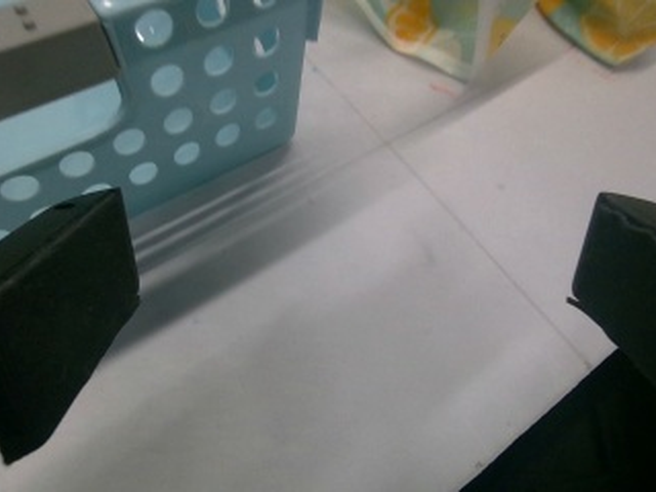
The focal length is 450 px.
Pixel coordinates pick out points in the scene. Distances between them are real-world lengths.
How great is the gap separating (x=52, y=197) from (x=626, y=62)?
0.840ft

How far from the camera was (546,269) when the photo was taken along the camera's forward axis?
0.160 metres

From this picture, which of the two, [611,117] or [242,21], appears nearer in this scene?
[242,21]

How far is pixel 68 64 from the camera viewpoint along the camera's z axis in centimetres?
8.2

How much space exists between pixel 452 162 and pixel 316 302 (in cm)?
8.1

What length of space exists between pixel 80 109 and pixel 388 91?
125 millimetres

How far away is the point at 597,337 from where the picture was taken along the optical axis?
0.149 metres

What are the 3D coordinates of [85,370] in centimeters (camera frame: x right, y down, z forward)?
(-3.9, 2.0, 7.1)

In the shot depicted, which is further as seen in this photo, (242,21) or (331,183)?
(331,183)

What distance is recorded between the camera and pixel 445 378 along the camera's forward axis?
0.455 ft

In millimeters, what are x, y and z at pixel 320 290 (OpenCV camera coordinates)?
(-2, 15, 149)

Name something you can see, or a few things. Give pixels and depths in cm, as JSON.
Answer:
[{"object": "basket wall", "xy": [199, 113], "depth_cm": 13.1}]

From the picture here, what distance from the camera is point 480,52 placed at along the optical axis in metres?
0.203

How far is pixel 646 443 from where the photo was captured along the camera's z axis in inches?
5.23

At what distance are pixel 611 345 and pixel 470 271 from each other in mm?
52

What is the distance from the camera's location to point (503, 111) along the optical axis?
0.195m

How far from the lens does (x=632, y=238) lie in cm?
7.2

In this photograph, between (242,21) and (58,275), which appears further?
(242,21)
